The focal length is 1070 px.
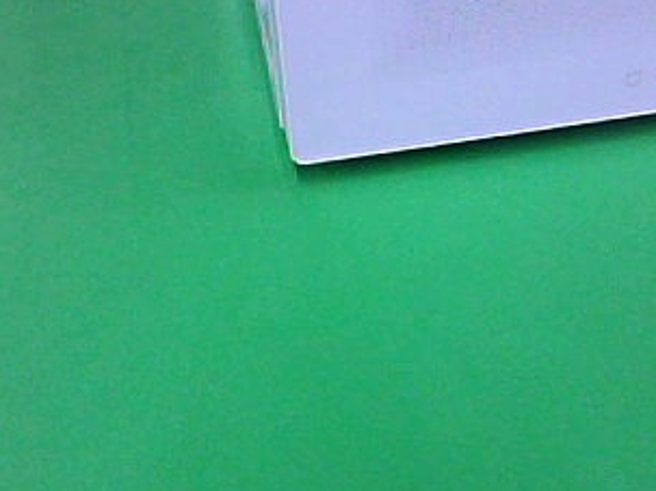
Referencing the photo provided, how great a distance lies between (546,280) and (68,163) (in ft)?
0.86

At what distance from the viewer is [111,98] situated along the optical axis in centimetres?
61.3

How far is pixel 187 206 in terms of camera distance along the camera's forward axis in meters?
0.55

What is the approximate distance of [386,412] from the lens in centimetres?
45.0

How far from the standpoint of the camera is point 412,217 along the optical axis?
1.739 ft

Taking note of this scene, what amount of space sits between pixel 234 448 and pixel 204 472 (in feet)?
0.05

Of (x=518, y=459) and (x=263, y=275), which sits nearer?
(x=518, y=459)

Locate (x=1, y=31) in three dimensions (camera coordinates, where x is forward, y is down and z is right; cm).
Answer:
(66.7, -13.4, -20.5)

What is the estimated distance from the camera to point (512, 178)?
54.5 centimetres

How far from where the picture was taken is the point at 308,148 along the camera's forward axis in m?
0.53

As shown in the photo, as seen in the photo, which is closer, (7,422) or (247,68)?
(7,422)

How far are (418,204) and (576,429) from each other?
0.482 ft

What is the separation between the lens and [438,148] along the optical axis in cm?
56.3

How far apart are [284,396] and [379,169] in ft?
0.49

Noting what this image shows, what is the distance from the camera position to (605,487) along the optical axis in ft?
1.38

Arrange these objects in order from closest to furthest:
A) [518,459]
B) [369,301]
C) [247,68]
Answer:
[518,459], [369,301], [247,68]

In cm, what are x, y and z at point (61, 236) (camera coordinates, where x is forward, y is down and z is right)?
(53.7, -0.4, -13.4)

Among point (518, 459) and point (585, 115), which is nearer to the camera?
point (518, 459)

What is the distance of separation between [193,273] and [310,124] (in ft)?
0.30

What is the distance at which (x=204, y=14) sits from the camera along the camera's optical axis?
666mm

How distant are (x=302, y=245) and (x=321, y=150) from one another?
1.97 inches

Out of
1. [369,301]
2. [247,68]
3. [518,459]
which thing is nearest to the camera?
[518,459]

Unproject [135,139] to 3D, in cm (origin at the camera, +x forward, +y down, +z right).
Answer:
(58.5, -5.8, -10.6)
